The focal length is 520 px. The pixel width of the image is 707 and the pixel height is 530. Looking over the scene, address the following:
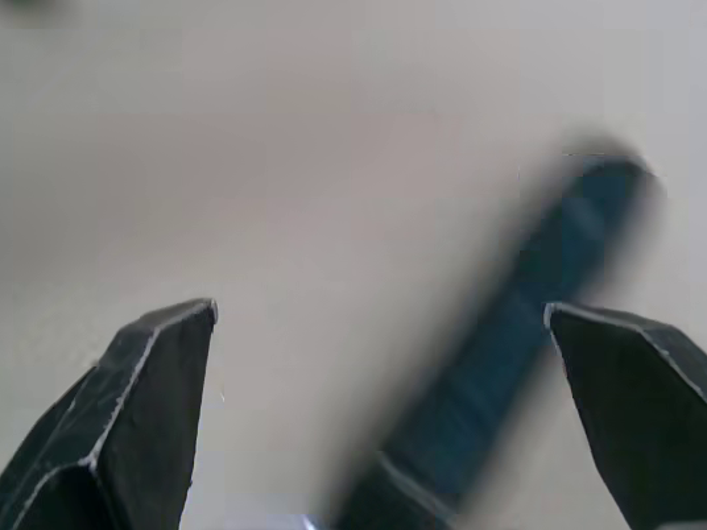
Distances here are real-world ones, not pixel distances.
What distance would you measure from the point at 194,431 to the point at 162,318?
0.02 m

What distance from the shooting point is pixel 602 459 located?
8.5 centimetres

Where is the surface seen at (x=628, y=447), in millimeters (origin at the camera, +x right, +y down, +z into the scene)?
(41, 27, 77)

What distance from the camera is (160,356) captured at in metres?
0.07

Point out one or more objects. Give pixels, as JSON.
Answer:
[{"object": "screwdriver", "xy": [509, 339]}]

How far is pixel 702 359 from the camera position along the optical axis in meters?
0.07

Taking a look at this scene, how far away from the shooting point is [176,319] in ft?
0.27

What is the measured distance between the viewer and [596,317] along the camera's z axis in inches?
3.42

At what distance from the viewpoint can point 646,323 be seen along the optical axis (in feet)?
0.25

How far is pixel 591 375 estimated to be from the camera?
0.09 meters

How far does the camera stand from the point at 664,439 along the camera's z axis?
7.0 cm

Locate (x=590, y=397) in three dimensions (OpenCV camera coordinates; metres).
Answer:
(0.040, 0.023, 0.088)
